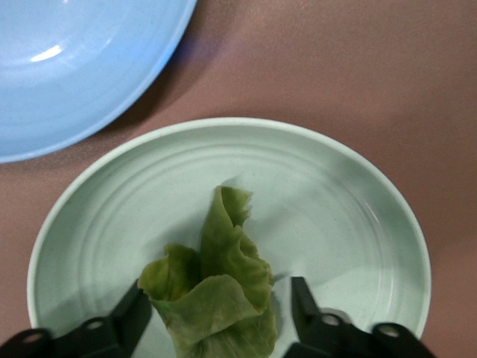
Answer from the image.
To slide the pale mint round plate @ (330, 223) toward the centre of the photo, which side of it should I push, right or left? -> right
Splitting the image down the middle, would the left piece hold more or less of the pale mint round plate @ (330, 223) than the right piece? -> less
